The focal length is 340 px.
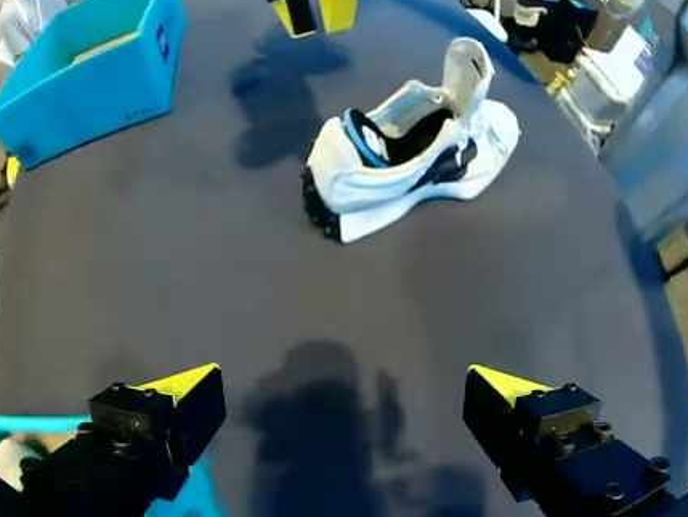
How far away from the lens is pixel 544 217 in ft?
1.23

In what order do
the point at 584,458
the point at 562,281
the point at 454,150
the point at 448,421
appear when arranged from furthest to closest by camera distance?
the point at 562,281
the point at 454,150
the point at 448,421
the point at 584,458

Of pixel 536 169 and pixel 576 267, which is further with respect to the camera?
pixel 536 169

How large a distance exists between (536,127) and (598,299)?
0.28 m

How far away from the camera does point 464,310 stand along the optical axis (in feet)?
1.06

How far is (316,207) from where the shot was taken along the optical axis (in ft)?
1.11

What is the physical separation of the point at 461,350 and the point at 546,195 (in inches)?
9.66

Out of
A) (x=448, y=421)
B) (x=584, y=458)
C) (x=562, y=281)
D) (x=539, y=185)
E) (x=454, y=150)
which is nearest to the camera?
(x=584, y=458)

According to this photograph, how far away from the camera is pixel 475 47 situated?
9.76 inches

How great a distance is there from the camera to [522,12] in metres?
1.43

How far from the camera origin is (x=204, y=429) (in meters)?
0.09

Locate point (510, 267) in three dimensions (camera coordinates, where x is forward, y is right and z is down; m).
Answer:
(0.345, 0.185, 0.011)

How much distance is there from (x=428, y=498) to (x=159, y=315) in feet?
1.04

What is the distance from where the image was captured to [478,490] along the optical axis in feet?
0.82

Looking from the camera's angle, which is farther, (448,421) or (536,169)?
(536,169)

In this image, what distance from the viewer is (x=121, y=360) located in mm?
284

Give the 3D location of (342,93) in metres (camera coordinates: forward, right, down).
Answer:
(0.440, -0.003, -0.232)

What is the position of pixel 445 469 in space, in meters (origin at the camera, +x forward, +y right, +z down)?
(0.261, 0.093, 0.197)

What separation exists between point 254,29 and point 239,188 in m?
0.38

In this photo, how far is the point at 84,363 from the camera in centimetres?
27.6

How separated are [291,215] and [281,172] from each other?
0.198ft

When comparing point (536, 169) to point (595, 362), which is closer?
point (595, 362)

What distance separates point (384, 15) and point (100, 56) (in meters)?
0.54
